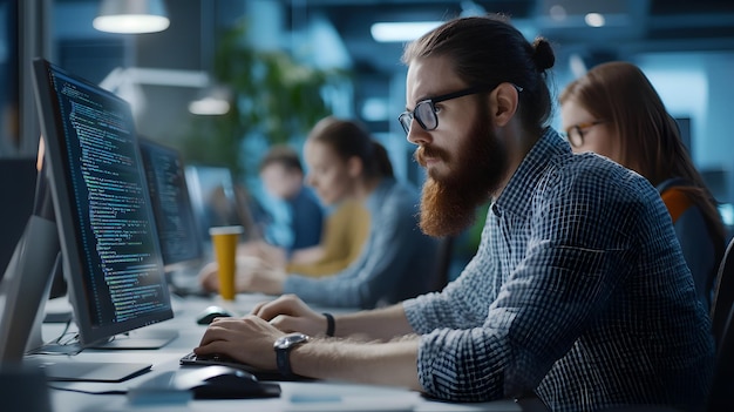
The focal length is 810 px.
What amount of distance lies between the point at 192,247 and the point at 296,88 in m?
3.46

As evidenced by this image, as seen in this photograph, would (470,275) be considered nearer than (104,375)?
No

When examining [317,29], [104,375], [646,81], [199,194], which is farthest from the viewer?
[317,29]

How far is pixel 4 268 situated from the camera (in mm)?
1601

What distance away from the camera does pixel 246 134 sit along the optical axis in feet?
18.7

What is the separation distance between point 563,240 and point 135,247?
29.5 inches

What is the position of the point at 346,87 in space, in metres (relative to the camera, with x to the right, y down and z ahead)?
(-0.16, -0.90, 6.14)

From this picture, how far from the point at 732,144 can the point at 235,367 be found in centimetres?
497

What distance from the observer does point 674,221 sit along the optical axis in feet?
6.68

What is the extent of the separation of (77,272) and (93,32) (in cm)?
414

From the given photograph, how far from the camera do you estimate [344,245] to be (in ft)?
14.0

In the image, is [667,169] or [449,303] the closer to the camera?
[449,303]

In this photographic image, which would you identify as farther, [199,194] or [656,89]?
[199,194]

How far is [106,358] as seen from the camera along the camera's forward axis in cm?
144

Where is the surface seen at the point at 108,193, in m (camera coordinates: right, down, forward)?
(-0.43, -0.02, 1.34)

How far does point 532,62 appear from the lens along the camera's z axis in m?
1.51

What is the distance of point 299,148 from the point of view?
5.87 meters

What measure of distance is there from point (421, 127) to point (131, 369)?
641mm

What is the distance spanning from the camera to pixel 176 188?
7.82ft

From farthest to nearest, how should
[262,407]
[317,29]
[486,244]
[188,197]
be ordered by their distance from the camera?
[317,29] → [188,197] → [486,244] → [262,407]

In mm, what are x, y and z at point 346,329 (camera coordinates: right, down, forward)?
(-43, 255, 1678)

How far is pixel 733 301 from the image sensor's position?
1434 mm

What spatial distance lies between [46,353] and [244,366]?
1.48 feet
